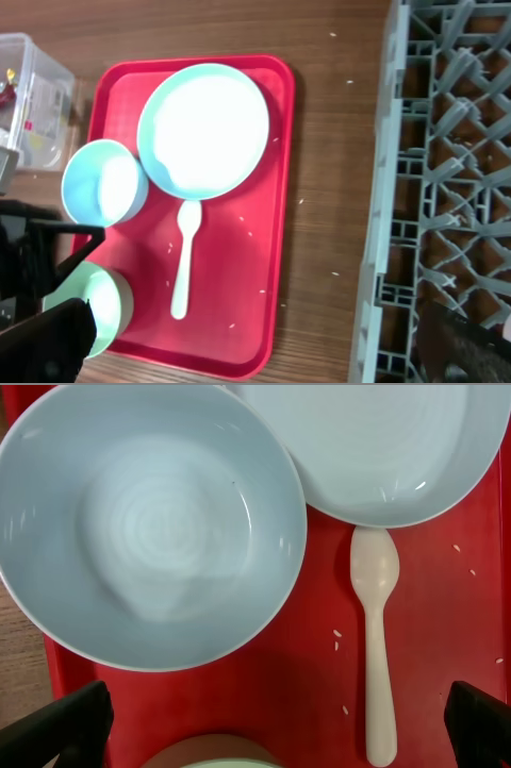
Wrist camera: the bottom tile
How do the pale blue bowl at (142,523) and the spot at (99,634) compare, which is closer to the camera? That's the spot at (99,634).
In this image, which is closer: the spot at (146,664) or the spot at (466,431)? Pretty sure it's the spot at (146,664).
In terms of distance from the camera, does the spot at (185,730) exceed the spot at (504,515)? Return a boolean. false
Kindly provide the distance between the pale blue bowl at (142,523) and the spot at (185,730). Roughly 11.5 centimeters in a straight line.
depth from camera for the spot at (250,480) About 17.5 centimeters.
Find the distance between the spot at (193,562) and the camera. I'd estimate 18.7 centimeters.
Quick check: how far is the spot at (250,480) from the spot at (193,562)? My estimate is 5.2 centimeters.
